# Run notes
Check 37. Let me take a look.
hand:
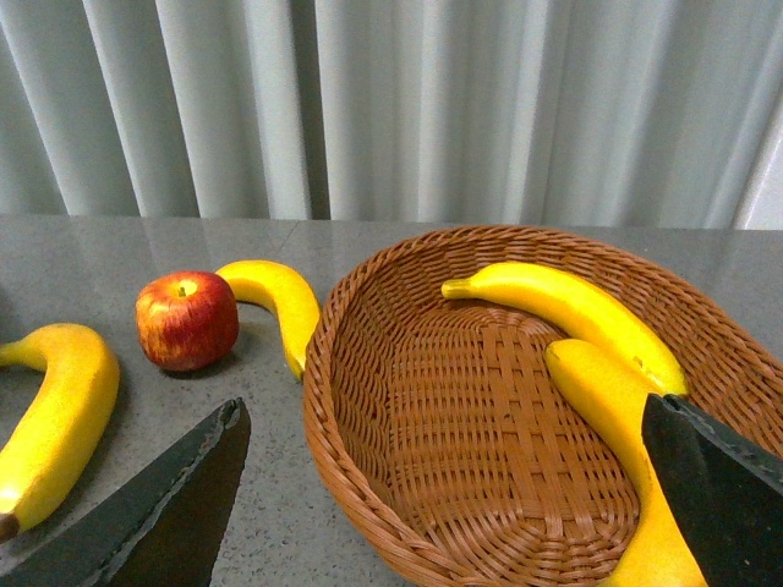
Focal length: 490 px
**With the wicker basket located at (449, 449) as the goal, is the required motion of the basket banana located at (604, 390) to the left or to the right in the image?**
left

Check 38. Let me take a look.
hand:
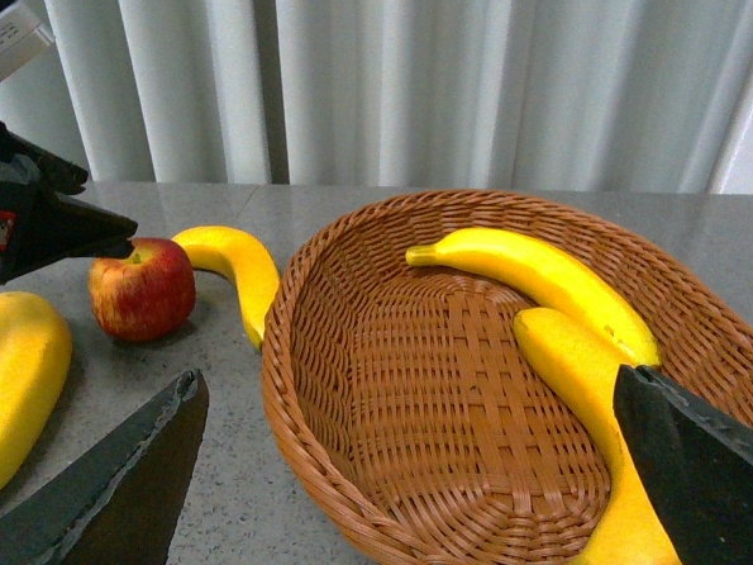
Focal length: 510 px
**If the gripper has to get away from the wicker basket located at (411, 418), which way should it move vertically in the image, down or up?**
up

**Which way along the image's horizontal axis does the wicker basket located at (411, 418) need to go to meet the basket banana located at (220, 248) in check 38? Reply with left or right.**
left

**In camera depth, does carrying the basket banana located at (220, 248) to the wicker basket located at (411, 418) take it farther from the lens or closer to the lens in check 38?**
closer

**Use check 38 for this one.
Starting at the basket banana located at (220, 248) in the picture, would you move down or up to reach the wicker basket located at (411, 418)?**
down

